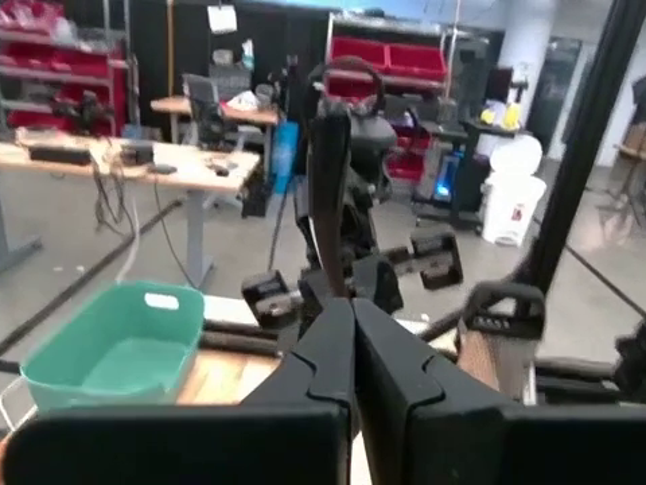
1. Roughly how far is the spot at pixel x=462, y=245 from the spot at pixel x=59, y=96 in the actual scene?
around 429 cm
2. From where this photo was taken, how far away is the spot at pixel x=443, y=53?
around 431 cm
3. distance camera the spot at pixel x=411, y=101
around 412 cm
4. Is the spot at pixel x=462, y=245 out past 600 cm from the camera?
no
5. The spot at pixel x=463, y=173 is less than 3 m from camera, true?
no
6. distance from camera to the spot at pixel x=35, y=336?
around 206 cm
